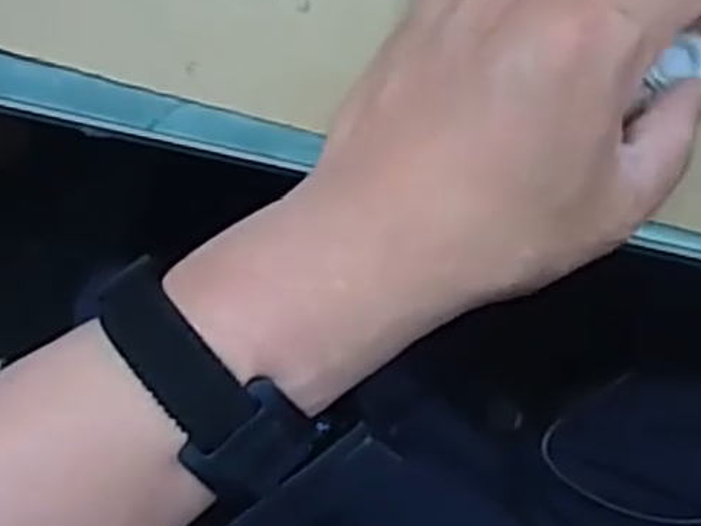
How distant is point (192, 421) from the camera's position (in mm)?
284

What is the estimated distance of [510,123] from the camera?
284 mm

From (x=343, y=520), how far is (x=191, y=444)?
0.18m

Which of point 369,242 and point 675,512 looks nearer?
point 369,242

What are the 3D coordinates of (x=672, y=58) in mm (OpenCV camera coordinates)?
(108, -69, 347)

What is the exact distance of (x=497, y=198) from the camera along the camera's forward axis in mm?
292

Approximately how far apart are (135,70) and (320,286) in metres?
0.12

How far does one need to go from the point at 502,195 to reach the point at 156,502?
5.22 inches

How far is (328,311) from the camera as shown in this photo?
28.6cm

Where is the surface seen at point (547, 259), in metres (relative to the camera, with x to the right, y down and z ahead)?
(0.058, -0.001, 0.304)

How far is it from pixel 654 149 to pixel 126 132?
0.18 meters

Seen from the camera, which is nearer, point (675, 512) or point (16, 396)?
point (16, 396)

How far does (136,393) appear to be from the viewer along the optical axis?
0.916ft

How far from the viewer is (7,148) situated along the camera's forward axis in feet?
3.05

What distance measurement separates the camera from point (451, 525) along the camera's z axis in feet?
1.51

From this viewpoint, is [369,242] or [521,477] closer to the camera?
[369,242]

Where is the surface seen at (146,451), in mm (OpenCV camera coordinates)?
(-57, 53, 279)

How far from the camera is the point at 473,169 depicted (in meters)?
0.29

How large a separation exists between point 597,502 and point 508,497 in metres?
0.04

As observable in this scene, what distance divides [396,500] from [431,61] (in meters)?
0.23

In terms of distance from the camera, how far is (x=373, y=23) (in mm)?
353
